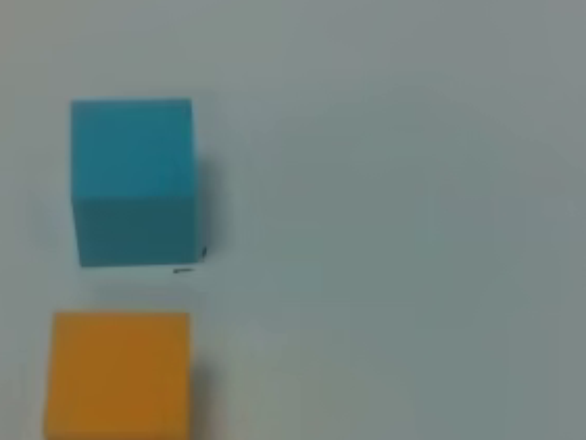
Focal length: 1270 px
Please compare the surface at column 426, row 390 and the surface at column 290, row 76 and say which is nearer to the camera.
The surface at column 426, row 390.
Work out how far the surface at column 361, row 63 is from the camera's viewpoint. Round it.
About 51 centimeters.
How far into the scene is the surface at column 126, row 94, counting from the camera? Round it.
About 49 centimeters.
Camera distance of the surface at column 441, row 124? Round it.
About 49 centimeters.
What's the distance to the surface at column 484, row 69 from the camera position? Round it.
About 51 centimeters.
